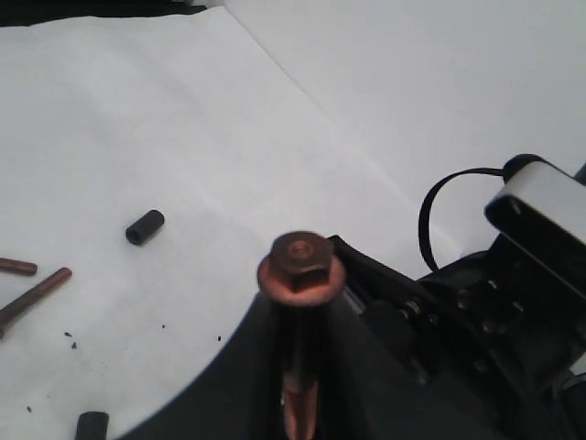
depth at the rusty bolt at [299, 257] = 0.09m
